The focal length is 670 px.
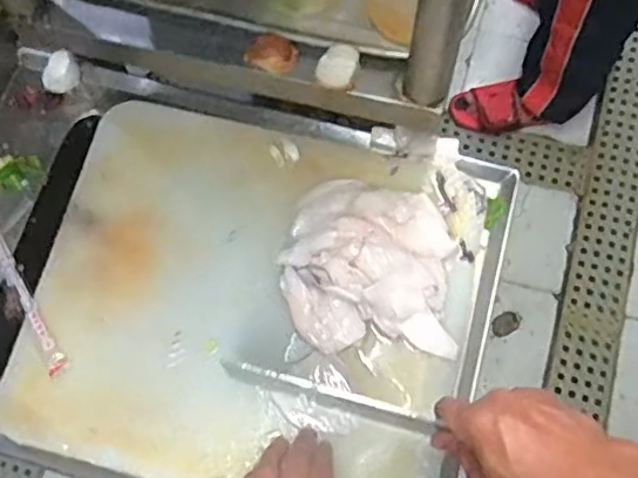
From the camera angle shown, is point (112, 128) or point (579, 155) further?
point (579, 155)

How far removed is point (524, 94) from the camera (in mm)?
1445

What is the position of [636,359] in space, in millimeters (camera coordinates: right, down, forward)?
(625, 237, 1351)

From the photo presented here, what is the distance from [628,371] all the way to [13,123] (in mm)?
1194

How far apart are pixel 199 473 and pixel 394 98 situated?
36.6 centimetres

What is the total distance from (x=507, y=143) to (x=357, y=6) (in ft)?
3.167

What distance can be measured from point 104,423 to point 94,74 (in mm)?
365

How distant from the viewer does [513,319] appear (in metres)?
1.371

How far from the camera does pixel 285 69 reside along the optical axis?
59.9 cm

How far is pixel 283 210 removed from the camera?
0.658 metres

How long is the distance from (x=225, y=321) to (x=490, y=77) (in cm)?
113.1

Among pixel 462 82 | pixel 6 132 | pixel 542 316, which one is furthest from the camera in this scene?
pixel 462 82

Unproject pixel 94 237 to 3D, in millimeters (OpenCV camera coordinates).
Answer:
(-213, -2, 631)

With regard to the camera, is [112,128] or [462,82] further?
[462,82]

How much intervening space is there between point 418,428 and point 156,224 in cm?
30.4

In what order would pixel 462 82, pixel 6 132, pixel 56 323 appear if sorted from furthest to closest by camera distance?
pixel 462 82
pixel 6 132
pixel 56 323

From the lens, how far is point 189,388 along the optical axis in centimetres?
60.1

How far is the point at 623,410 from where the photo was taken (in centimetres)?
132.5

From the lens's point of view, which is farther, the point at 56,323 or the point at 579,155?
the point at 579,155

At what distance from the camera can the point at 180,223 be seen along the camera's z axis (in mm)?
648

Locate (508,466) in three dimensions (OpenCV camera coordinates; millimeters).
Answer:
(125, 151, 451)

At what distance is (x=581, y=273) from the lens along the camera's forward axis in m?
1.414

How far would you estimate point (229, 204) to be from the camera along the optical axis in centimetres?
66.0
